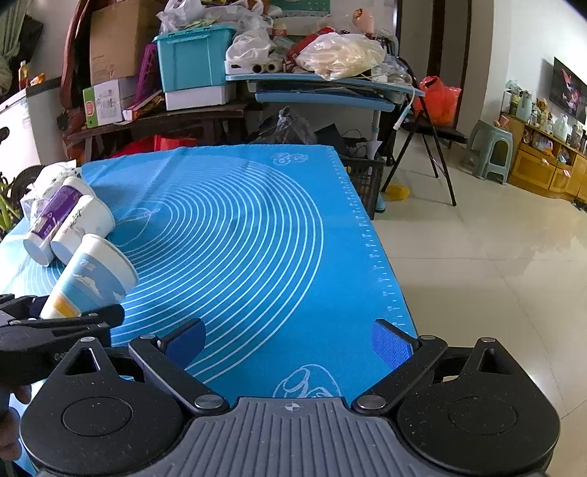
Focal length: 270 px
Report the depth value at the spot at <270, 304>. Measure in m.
0.244
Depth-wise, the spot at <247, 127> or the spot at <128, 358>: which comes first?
spot at <128, 358>
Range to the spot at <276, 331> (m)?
0.221
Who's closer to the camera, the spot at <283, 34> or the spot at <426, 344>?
spot at <426, 344>
